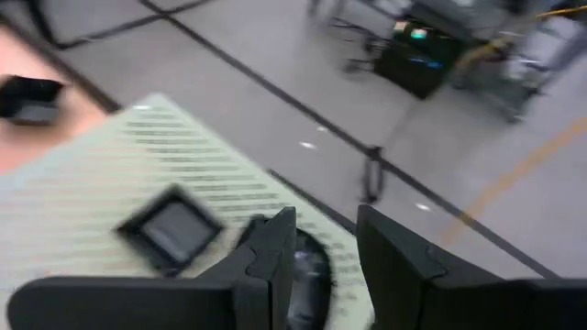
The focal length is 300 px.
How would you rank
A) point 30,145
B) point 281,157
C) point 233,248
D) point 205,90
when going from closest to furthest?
point 233,248 < point 30,145 < point 281,157 < point 205,90

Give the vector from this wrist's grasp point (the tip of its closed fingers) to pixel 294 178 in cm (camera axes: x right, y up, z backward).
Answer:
(-1.2, -4.0, -142.8)

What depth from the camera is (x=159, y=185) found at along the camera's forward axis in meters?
0.27

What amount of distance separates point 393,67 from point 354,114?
57.3 cm

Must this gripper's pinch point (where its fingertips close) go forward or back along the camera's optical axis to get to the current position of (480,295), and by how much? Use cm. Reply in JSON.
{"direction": "back", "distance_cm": 6.5}

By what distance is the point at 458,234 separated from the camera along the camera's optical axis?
5.118ft

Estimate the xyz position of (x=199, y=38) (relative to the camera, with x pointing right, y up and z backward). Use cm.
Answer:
(-66.5, 89.8, -205.3)

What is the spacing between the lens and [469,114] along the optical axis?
2234 mm

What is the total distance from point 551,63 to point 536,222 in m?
1.43

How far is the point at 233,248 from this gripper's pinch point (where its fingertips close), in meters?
0.15

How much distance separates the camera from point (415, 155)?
1845 millimetres

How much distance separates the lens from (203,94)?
1.74 m

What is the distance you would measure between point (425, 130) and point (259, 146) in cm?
115.3

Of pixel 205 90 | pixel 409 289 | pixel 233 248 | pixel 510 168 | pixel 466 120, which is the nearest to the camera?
pixel 409 289

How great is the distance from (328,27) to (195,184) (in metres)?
2.59

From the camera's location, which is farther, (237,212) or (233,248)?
(237,212)

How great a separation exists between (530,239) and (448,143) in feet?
2.36

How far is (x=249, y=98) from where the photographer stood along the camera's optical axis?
1808 mm

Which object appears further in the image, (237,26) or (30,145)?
(237,26)

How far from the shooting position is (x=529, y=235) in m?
1.67

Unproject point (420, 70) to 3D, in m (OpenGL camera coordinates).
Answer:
(0.891, 0.689, -2.097)

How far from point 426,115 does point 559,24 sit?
4.068ft

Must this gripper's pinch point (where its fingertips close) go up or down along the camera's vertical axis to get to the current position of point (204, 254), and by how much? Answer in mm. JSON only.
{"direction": "down", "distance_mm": 52}

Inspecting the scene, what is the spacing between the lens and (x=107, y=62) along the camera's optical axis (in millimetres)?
1720

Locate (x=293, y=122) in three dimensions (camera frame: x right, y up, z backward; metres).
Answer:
(-0.007, 0.266, -1.773)

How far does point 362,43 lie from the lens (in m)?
2.49
